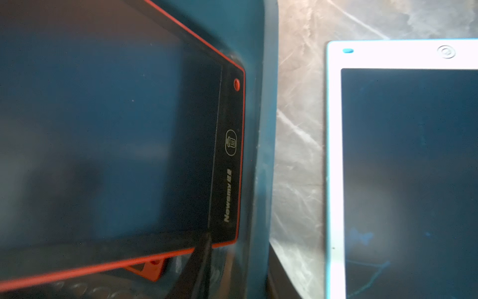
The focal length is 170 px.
(1) To line the hand up with the red-framed tablet at <121, 102>, how far left or right, and how far up or down?
A) left 70 mm / down 64 mm
B) right 70 mm / down 64 mm
C) left 70 mm / up 64 mm
D) right 70 mm / up 64 mm
Solution: C
(2) to reach the blue-edged white tablet at <402, 87> the gripper should move how much each direction in its frame
A) left 144 mm / down 65 mm / forward 88 mm
B) right 144 mm / down 65 mm / forward 88 mm
C) right 144 mm / up 65 mm / forward 88 mm
D) left 144 mm / up 65 mm / forward 88 mm
Solution: C
(3) Along the gripper's pointing direction, how far is the fingertip plane from the red-framed tablet at <121, 102>?
A) 19 mm
B) 41 mm
Solution: B
